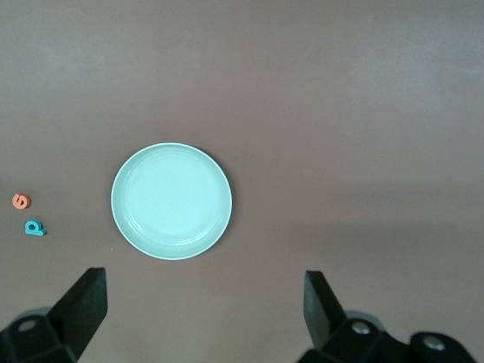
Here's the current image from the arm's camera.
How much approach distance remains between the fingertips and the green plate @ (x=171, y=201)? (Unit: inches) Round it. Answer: 16 in.
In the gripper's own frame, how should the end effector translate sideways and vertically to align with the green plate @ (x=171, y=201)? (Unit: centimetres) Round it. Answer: Left: 9 cm and down: 7 cm.
